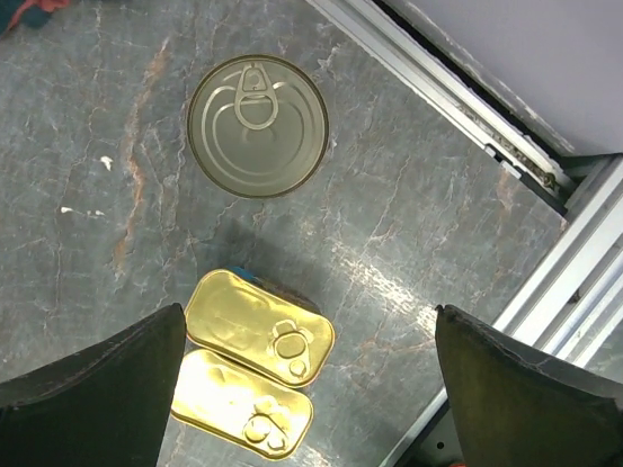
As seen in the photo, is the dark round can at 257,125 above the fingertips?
Yes.
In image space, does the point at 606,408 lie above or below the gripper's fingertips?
Below.
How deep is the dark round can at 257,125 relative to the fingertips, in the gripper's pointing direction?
12.2 centimetres.
